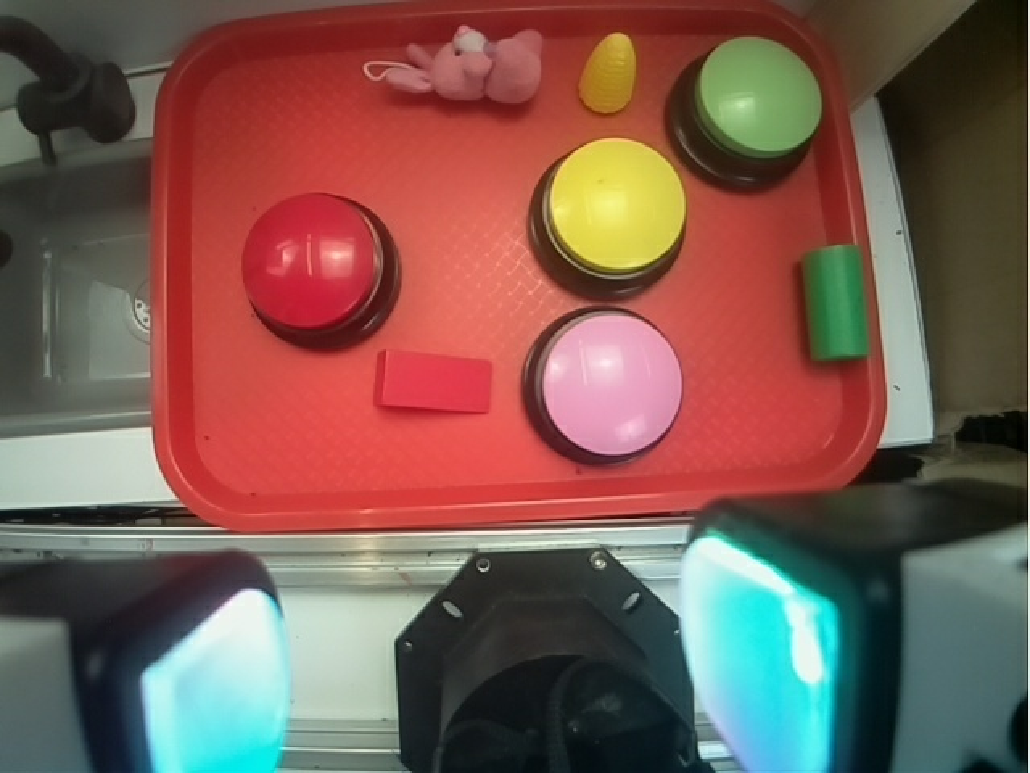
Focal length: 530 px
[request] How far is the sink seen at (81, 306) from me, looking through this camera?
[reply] approx. 31.7 cm
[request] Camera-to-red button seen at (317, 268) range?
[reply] approx. 28.2 cm
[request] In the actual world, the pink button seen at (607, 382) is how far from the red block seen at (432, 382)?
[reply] approx. 9.6 cm
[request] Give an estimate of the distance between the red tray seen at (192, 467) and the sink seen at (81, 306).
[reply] approx. 13.1 cm
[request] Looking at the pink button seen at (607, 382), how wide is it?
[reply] approx. 7.5 cm
